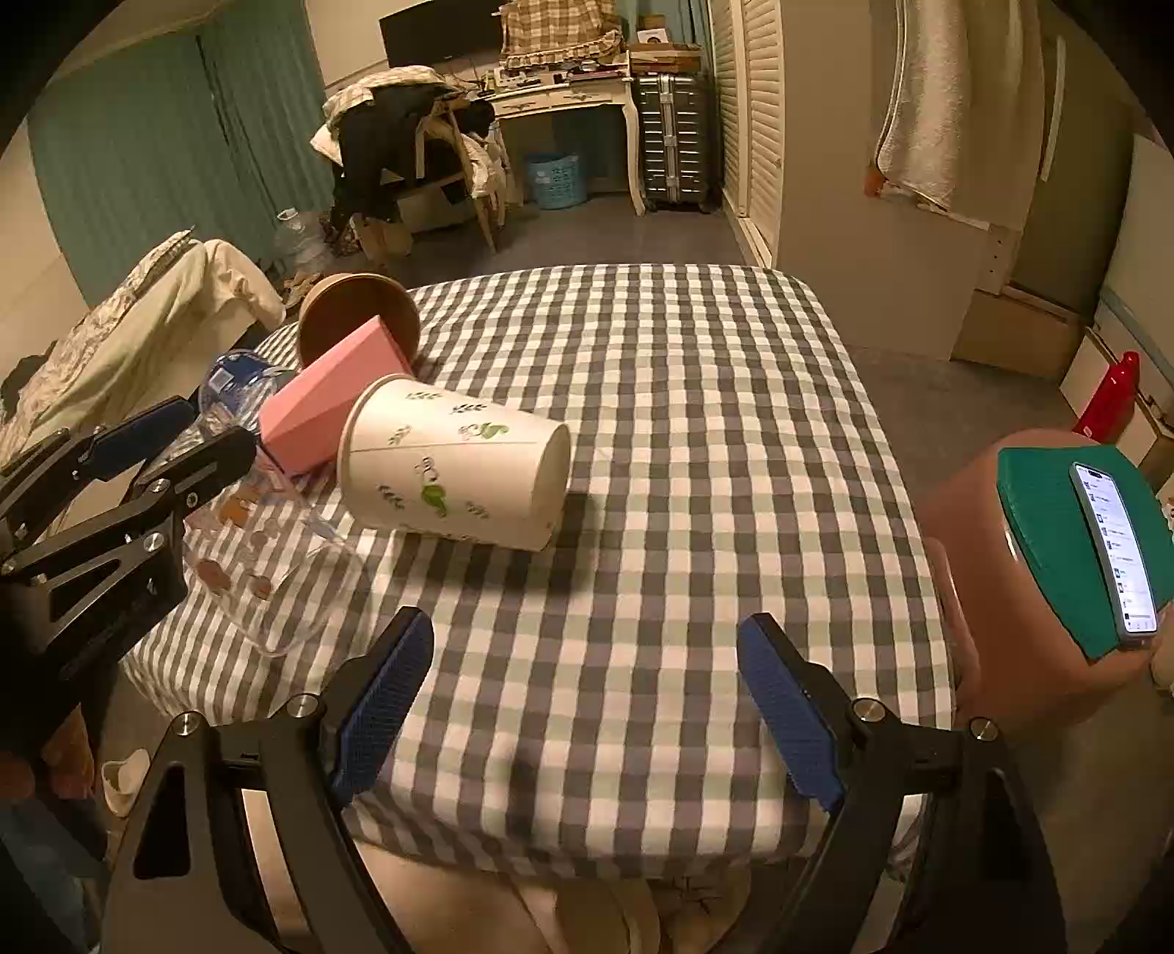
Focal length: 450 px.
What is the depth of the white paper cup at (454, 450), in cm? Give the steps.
Physical size ≈ 5.4 cm
Endpoints: (441, 535), (464, 396)
Size in the image = √((464 - 441)² + (535 - 396)²) = 141 px
Depth = focal length · physical size / size in the image = 450 · 5.4 / 141 = 17.2 cm
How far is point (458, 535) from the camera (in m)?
0.169
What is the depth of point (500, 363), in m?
0.282
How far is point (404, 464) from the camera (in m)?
0.158
